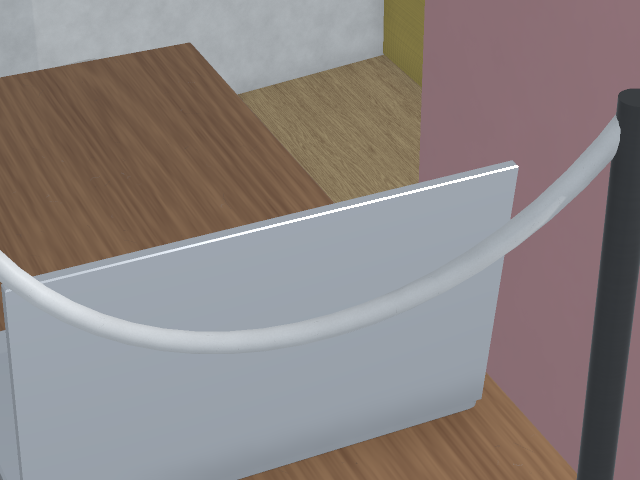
What's the length of the vector from the laptop at (265, 395) to the spot at (549, 353) in m? Roughly is fine.
Answer:
Approximately 0.75 m.
Does the spot at (549, 353) lie farther from the camera than the laptop at (265, 395)?
Answer:
Yes.
Is the spot at (19, 304) farther from the camera than the spot at (172, 345), or is it the other way around?
Answer:
The spot at (19, 304).
How far into the scene is the spot at (467, 426), counting from the camera in m? Roughly is fine.
Answer:
Approximately 1.15 m.
What is the true 3D distance from the spot at (421, 256) to the spot at (301, 46) in m? Roughly is fine.
Answer:
Approximately 2.65 m.
Does the spot at (421, 256) fall at a range of less than 0.6 m from the camera?
Answer:
No.
I'd like to know the distance between the spot at (172, 345) and the spot at (601, 7). (in m) Roughly is fine.
Answer:
Approximately 0.83 m.
Is the spot at (601, 7) less than 0.64 m out from the lens?
Answer:
No.
